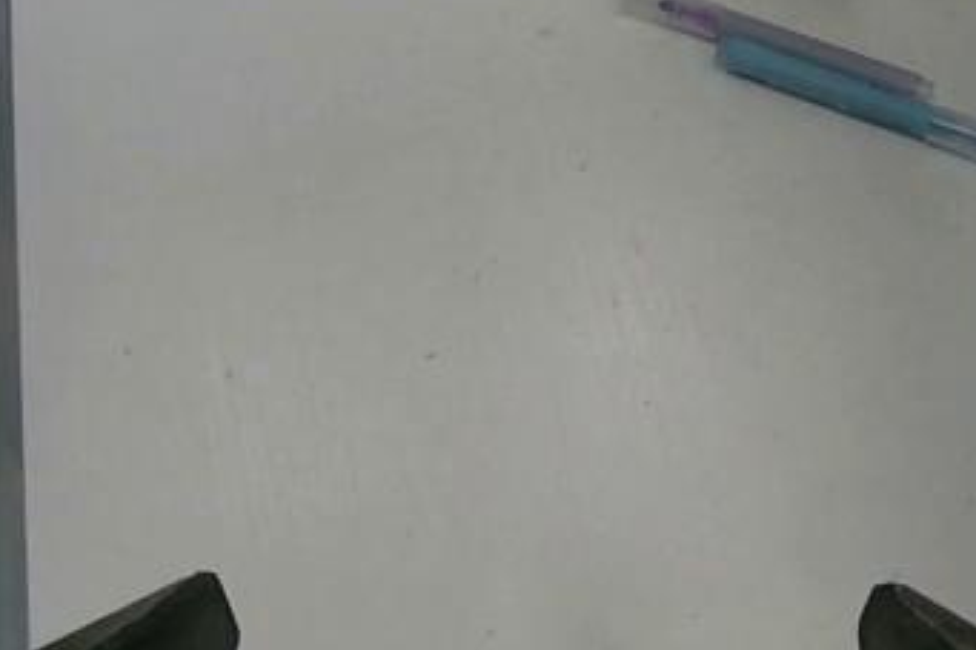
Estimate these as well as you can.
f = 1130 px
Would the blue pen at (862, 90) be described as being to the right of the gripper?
yes

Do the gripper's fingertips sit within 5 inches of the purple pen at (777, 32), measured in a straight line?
no

